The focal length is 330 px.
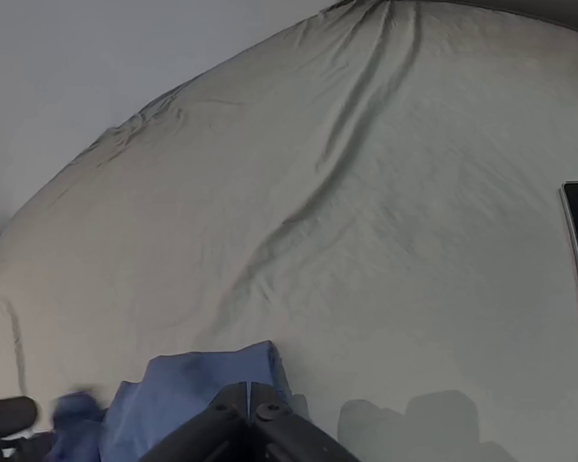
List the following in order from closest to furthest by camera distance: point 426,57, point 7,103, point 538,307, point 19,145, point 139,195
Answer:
point 538,307 → point 426,57 → point 139,195 → point 7,103 → point 19,145

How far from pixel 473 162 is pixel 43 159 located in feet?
5.344

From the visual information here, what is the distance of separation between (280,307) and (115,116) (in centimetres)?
131.0

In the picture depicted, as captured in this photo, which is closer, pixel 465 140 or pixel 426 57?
pixel 465 140

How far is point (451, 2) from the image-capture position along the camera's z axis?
29.41 inches

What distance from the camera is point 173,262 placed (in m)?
0.451

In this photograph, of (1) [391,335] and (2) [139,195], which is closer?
(1) [391,335]

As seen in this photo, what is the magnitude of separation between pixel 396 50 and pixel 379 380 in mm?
661

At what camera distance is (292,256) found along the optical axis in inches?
14.52

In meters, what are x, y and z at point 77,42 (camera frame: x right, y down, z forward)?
(-0.821, -0.770, 1.019)

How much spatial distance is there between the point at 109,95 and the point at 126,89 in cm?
7.9

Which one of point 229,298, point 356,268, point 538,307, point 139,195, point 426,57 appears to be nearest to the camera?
point 538,307

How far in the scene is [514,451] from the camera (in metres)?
0.163

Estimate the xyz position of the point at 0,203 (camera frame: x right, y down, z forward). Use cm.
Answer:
(-145.7, -15.8, 126.7)

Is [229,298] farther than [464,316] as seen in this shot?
Yes

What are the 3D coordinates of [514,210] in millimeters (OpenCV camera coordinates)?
(227, -22, 289)

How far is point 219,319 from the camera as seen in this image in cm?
34.7

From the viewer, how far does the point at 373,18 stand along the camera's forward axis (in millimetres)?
877

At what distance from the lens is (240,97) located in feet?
2.678

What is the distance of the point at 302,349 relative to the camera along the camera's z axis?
0.288m

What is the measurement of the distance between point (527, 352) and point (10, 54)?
1716 millimetres

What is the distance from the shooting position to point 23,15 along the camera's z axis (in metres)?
0.858

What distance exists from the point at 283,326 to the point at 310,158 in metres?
0.266
